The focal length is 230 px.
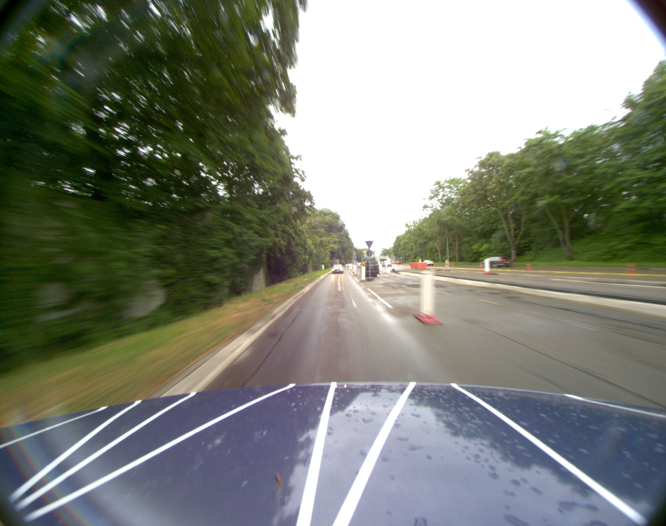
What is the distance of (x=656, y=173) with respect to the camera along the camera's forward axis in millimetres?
18779

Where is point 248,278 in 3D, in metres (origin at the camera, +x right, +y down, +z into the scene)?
(-5.74, 0.88, 15.57)

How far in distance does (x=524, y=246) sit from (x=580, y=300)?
32.1 m

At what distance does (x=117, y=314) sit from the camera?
6938 mm

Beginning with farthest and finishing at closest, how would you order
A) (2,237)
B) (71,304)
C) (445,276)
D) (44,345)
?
(445,276) > (71,304) > (44,345) > (2,237)

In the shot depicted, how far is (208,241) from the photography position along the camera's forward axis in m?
9.90

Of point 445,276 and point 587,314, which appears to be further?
point 445,276

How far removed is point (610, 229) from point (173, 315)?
34.0 meters

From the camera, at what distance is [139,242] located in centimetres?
817

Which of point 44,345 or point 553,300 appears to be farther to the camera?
point 553,300

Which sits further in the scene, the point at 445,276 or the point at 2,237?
the point at 445,276

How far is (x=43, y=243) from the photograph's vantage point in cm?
608

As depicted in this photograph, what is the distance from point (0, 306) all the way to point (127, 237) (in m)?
3.65

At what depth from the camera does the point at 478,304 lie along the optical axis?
855 centimetres

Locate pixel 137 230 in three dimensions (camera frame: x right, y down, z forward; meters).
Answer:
(-6.00, -1.08, 7.14)

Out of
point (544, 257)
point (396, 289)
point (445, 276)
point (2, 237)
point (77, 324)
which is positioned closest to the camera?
point (2, 237)

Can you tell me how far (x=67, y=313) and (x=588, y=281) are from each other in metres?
22.5

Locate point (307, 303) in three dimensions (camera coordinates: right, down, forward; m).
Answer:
(-1.15, 1.62, 10.02)

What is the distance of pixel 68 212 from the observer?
6741mm

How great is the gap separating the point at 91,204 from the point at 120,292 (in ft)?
10.3

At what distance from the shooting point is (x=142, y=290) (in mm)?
7283

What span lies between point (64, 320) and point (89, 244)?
2311mm

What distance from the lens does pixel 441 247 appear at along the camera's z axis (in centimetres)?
5677
